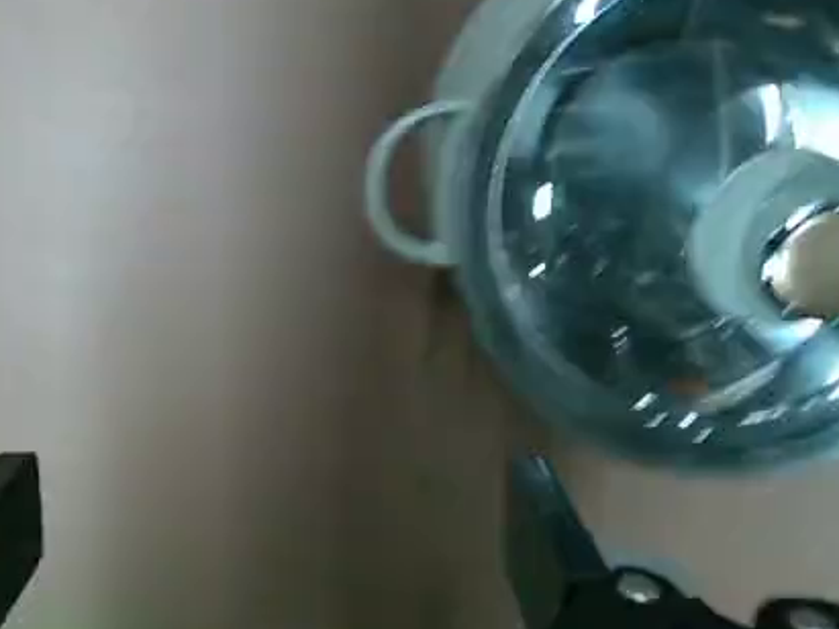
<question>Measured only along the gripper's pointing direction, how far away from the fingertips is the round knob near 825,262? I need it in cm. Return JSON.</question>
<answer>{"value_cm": 10.4}</answer>
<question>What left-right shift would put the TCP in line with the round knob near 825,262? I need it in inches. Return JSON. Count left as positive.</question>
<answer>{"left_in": -6.7}</answer>
